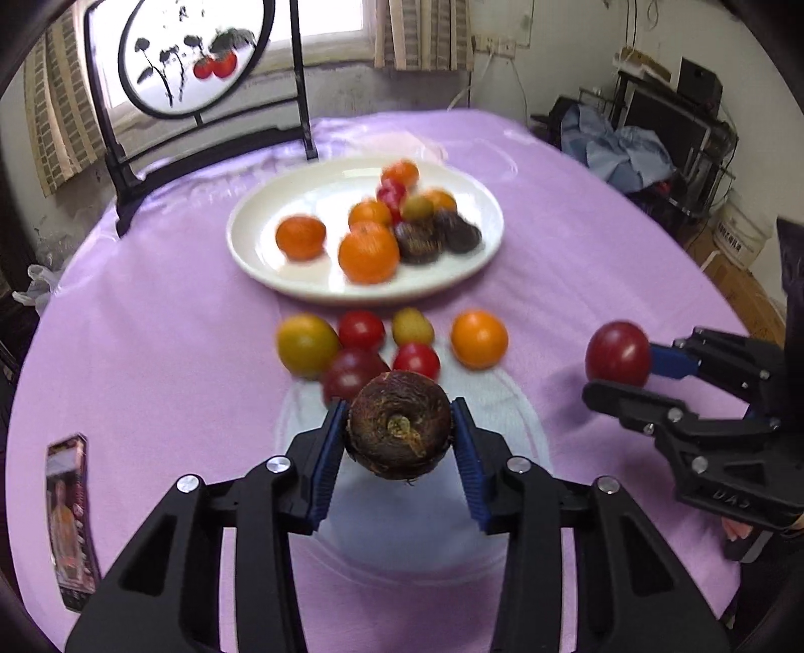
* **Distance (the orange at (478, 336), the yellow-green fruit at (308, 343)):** 3.9 inches
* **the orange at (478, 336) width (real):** 1.4 inches
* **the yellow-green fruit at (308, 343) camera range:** 6.8 inches
